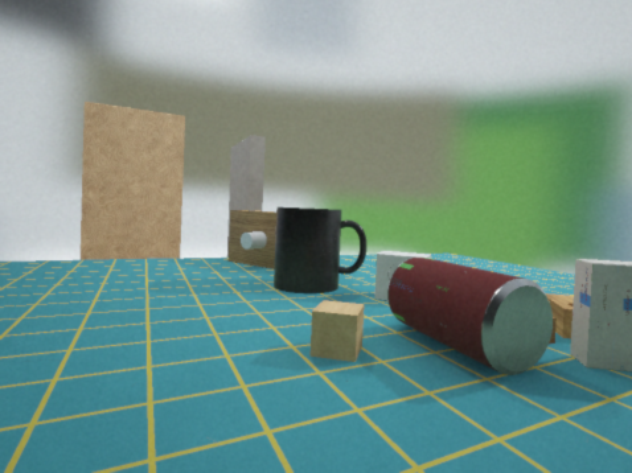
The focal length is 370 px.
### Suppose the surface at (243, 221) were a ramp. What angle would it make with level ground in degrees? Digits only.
90

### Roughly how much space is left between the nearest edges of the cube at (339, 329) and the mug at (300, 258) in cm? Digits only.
17.0

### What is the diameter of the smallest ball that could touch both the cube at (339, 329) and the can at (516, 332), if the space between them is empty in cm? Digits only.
4.2

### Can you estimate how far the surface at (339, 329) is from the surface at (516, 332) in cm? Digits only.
11.9

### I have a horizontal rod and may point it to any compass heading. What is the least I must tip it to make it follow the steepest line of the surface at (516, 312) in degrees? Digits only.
90

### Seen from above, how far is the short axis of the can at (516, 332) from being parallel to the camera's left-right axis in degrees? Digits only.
21

